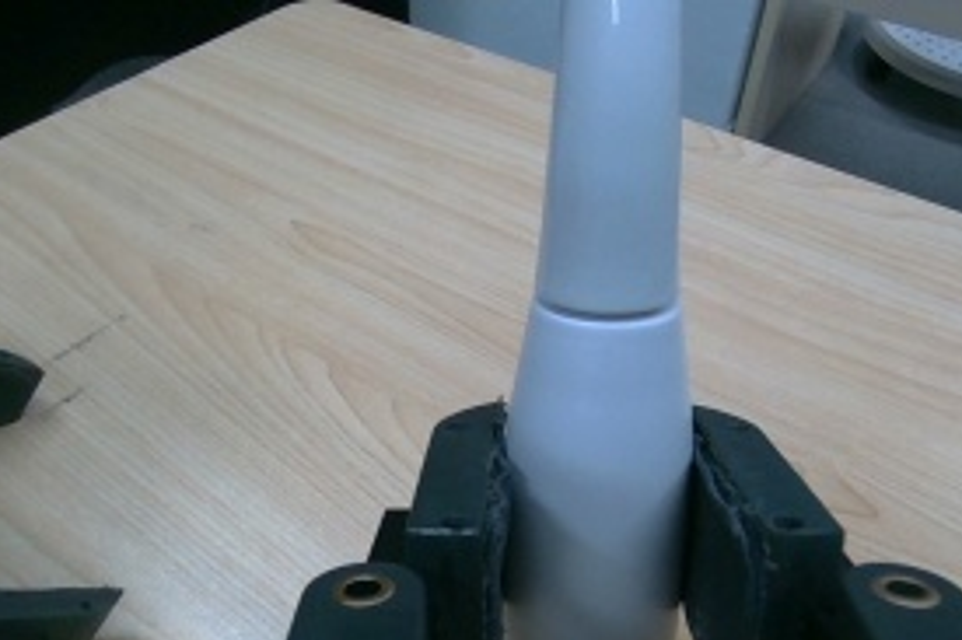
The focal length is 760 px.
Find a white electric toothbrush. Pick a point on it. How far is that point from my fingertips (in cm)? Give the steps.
Where the fingertips would meet: at (587, 463), depth ≈ 11.2 cm
White electric toothbrush: at (603, 410), depth ≈ 8.6 cm
Ahead = object depth - fingertip depth = 8.6 - 11.2 = -2.6 cm
Right of the fingertips ≈ 0.0 cm
Down from the fingertips ≈ -0.7 cm
Total distance = √(ahead² + right² + down²) = √((-2.6)² + 0.0² + (-0.7)²) = 2.7 cm
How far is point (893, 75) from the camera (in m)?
1.649
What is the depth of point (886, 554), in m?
0.232
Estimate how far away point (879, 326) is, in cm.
29.8
